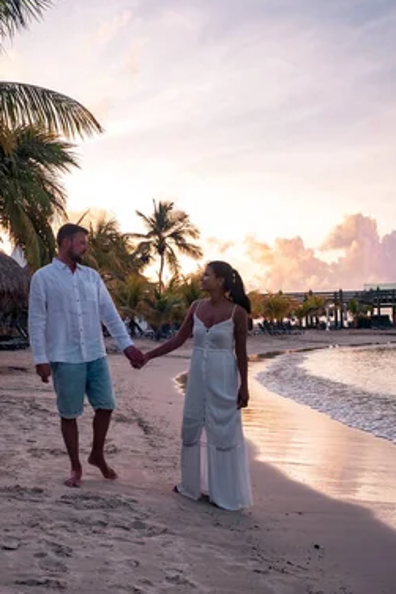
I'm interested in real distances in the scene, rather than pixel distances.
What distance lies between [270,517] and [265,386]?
12.3 metres

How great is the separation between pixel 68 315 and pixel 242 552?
6.28 feet

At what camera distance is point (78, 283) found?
468 centimetres

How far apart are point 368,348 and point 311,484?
40.3 metres

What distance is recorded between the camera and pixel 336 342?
5234 cm

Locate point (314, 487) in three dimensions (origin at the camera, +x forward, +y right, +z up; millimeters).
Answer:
(5610, 941, -1540)

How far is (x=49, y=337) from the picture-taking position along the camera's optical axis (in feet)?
15.1

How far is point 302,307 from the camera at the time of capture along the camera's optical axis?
237 feet

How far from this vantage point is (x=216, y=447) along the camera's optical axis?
455 centimetres

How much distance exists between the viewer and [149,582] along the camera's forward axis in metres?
2.95

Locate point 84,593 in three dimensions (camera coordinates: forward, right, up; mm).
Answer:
(2736, -457, -1191)

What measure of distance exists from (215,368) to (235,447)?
53cm

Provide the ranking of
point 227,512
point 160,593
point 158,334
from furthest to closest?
1. point 158,334
2. point 227,512
3. point 160,593

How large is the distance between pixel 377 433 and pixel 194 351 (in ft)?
17.6

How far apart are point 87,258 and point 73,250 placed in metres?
24.4

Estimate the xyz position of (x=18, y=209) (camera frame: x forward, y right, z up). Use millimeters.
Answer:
(16992, -4503, 2189)

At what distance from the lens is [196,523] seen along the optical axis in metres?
4.05

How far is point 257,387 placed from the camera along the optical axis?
16.2m

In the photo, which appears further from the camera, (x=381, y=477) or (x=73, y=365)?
(x=381, y=477)

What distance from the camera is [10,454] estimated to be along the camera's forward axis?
218 inches

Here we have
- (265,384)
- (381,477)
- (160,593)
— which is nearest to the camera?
(160,593)

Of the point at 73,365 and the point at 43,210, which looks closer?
the point at 73,365

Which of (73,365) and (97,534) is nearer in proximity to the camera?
(97,534)
